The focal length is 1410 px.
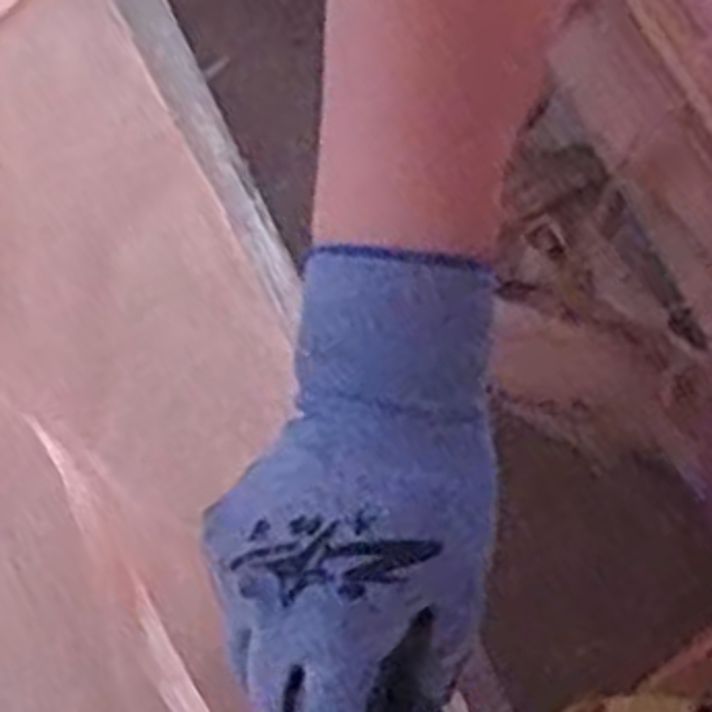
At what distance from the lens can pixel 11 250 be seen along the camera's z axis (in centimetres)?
57.6

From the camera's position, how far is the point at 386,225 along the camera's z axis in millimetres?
452

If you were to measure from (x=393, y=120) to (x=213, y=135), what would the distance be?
0.652 ft

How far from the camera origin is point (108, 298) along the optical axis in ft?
1.870

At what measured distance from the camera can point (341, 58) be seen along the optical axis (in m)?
0.438

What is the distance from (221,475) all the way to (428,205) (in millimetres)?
136

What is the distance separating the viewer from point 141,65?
2.104 feet

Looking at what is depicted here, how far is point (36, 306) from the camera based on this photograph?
0.563m

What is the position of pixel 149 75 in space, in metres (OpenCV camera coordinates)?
(-0.093, -0.126, 0.639)

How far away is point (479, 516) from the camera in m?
0.415

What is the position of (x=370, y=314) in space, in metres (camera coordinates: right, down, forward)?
(0.004, -0.012, 0.425)

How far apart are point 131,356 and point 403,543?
0.624 ft

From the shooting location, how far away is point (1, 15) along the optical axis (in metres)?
0.649

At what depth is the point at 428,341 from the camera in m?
0.422

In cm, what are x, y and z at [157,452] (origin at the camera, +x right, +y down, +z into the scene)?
(-7.5, 3.7, 52.8)
